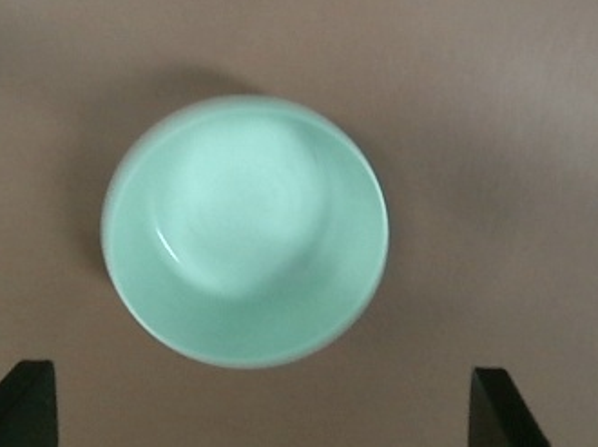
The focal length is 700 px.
[request] Quick check: fingertips to the mint-green bowl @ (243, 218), along the approach axis, how far? In m, please. Roughly is fine. Just the number.
[reply] 0.18
[request] wrist camera vertical offset from the tool axis to the mint-green bowl
In m, please. Roughly is fine. Just the number. Use signs: + is down.
[reply] -0.01
[request] In order to align with the mint-green bowl, should the arm translate left or right?
[reply] left
